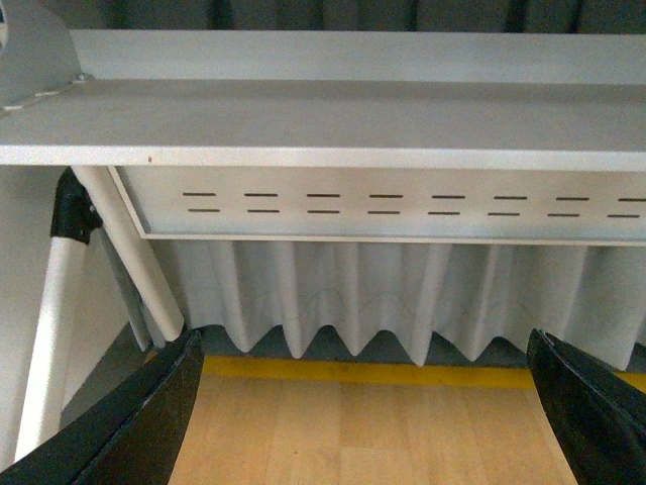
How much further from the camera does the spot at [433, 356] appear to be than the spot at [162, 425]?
0.736 meters
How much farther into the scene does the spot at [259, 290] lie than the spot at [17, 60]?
0.320 meters
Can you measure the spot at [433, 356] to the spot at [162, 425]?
0.801 meters
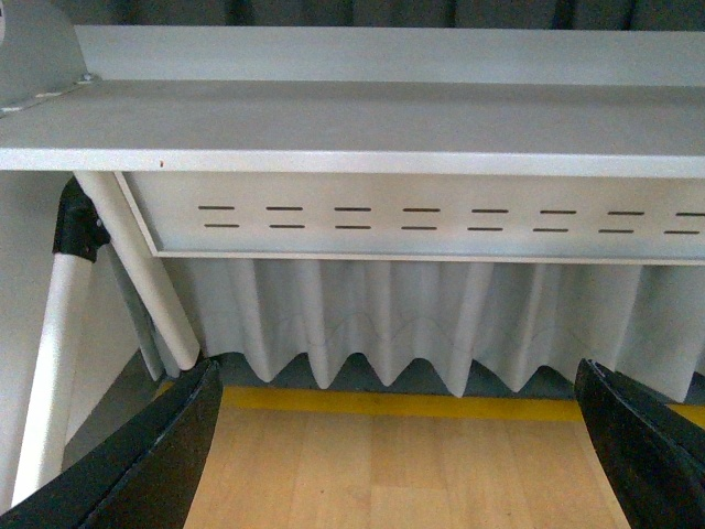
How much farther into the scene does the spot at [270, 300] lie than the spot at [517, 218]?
0.204 meters
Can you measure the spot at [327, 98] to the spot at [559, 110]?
0.248 meters
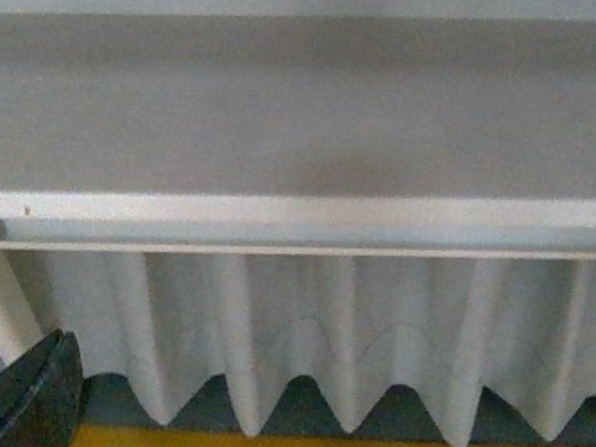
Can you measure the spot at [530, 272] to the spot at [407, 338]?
0.164 meters
